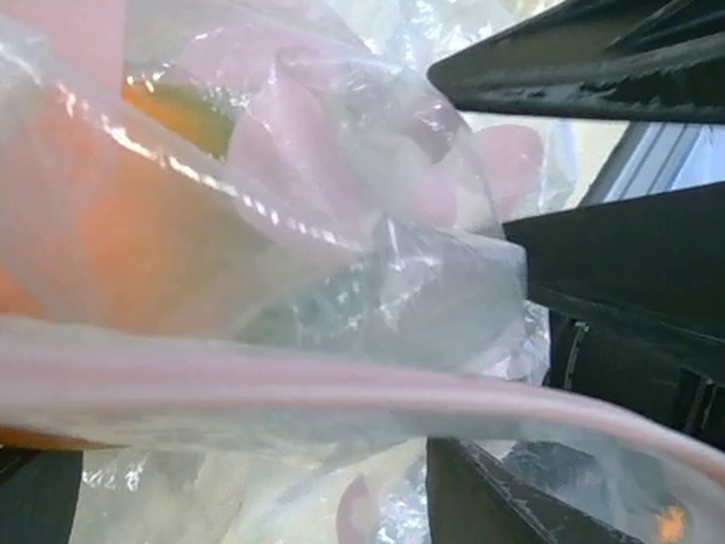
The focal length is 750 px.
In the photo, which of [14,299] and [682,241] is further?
[682,241]

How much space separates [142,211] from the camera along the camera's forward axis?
0.498 feet

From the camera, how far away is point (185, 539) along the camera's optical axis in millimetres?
200

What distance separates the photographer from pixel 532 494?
10.7 centimetres

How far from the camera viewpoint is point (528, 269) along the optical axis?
6.58 inches

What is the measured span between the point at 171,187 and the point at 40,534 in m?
0.07

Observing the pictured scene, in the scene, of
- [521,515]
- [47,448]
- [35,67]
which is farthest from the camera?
[35,67]

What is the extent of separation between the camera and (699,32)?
13.8 cm

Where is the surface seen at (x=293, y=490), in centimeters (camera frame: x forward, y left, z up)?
(23.8, 2.3, -7.1)

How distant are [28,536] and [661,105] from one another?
12.1cm

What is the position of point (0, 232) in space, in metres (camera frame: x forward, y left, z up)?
(0.136, 0.068, 0.007)

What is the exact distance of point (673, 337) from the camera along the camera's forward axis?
15.0 cm

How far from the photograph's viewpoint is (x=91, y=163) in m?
0.15

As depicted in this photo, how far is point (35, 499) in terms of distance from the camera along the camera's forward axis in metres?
0.11

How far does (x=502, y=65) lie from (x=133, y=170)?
76 mm

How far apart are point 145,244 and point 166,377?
4.3 centimetres

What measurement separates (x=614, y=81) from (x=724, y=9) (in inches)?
0.94

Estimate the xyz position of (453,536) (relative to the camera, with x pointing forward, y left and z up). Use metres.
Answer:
(0.122, -0.015, -0.043)

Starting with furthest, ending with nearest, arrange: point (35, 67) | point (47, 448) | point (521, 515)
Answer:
point (35, 67)
point (47, 448)
point (521, 515)

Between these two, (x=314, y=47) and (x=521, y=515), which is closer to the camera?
(x=521, y=515)

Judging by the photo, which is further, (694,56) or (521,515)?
(694,56)

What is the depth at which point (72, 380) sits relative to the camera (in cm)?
11.1
